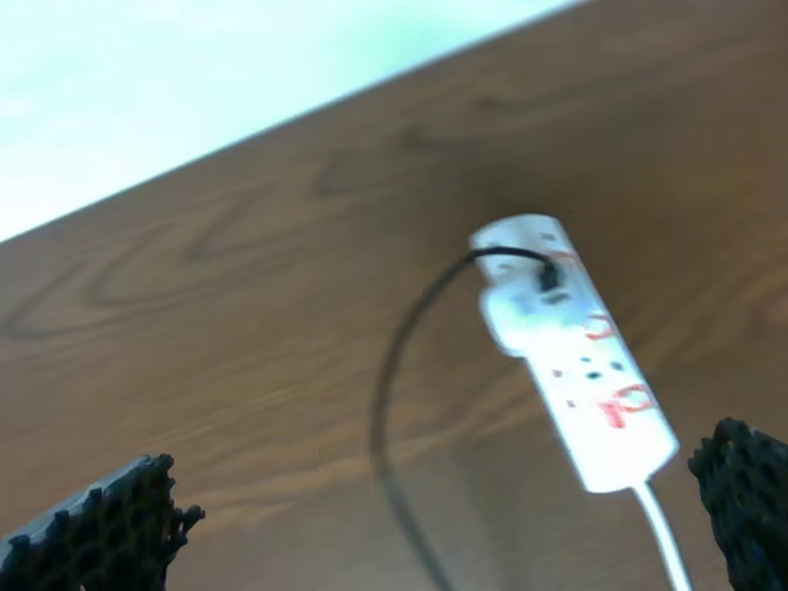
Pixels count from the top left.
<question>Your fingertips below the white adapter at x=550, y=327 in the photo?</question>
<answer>Yes.</answer>
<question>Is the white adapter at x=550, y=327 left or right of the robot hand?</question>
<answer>Right.</answer>
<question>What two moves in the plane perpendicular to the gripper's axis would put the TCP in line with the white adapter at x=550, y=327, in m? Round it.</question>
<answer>Right 0.09 m / down 0.10 m.</answer>
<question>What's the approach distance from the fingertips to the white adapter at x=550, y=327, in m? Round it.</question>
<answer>0.24 m.</answer>
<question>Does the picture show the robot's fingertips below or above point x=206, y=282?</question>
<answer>Below.</answer>
